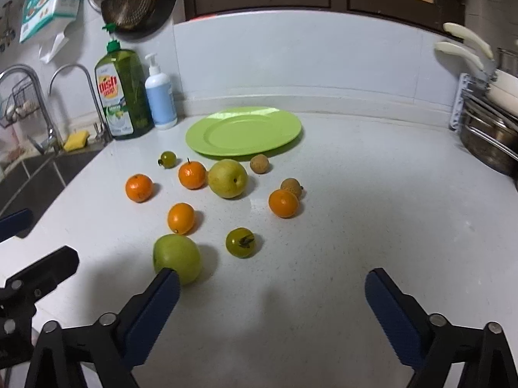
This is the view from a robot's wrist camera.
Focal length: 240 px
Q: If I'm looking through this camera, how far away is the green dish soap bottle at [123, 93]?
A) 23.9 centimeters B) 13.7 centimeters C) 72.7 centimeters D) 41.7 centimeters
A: D)
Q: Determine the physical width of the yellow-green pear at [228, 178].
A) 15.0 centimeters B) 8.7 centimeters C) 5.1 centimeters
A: C)
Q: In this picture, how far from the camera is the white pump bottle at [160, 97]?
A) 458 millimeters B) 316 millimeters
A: A)
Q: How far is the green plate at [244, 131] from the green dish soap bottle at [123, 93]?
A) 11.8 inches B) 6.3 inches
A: A)
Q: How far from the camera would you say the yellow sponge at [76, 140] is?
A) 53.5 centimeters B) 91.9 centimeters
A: A)
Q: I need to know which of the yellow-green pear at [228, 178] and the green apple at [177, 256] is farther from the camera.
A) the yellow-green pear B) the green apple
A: A)
